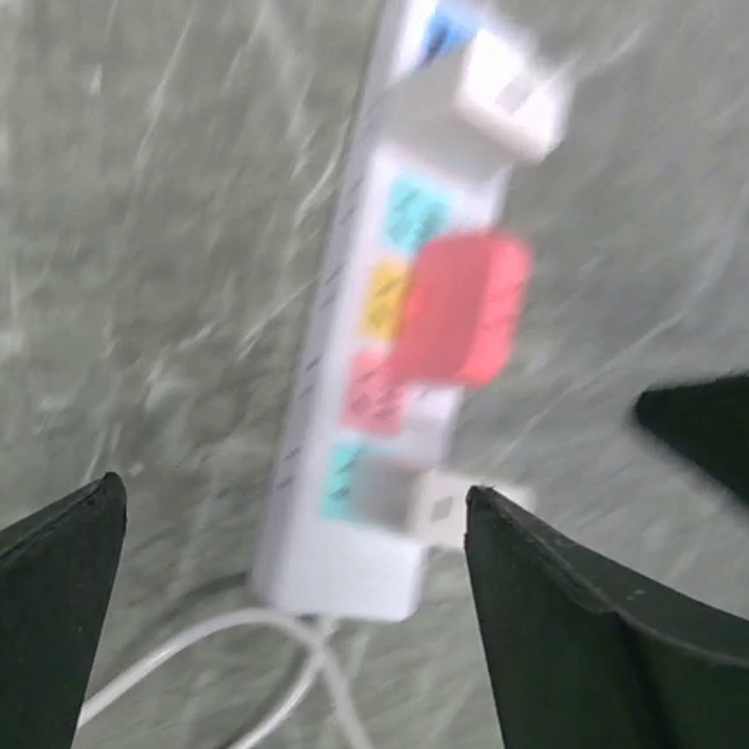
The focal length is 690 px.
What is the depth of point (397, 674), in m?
0.368
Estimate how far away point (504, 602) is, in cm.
12.1
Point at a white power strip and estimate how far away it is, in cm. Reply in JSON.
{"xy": [460, 100], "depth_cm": 26.7}
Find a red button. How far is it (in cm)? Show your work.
Location: (469, 276)
Opposite edges: (442, 382), (482, 232)
Apparent span = sqrt((482 - 442)**2 + (382 - 232)**2) = 155 px
Actual span ~ 6.4 cm
Depth = focal length * actual span / apparent span = 690 * 6.4 / 155 = 28.5 cm
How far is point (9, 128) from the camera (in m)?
0.258
